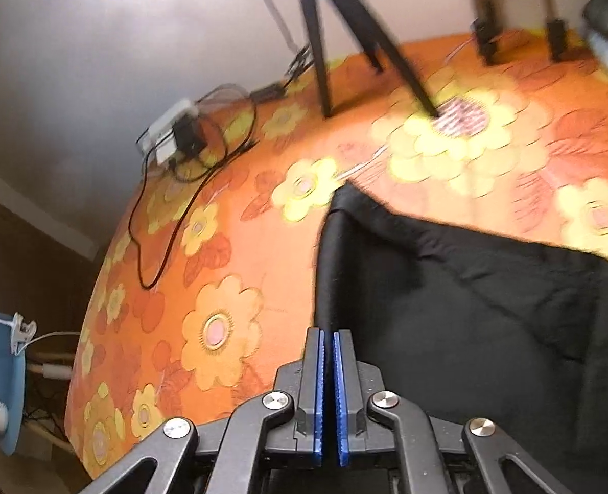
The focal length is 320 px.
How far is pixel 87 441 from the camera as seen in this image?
1.073 ft

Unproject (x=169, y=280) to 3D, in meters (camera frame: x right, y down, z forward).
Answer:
(-0.162, 0.039, 0.352)

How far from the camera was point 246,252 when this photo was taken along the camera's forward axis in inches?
11.75

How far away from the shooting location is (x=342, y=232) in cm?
18.3

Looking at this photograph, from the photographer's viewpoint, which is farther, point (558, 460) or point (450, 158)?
point (450, 158)

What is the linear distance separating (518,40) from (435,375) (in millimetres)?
387

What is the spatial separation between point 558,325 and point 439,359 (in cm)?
7.2

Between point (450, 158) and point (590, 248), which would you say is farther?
point (450, 158)

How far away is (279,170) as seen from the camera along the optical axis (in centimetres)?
33.1

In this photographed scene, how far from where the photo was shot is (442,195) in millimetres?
219

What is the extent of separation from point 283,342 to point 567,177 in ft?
0.841

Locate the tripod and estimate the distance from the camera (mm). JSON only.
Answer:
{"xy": [315, 33], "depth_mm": 241}

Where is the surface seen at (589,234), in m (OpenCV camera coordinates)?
(0.192, -0.011, 0.145)

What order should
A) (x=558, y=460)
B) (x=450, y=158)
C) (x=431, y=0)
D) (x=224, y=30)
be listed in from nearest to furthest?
1. (x=558, y=460)
2. (x=450, y=158)
3. (x=431, y=0)
4. (x=224, y=30)

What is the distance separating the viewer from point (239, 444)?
0.058 metres

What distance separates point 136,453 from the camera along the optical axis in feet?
0.170

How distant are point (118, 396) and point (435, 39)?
62.2 centimetres

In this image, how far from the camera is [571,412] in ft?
0.327
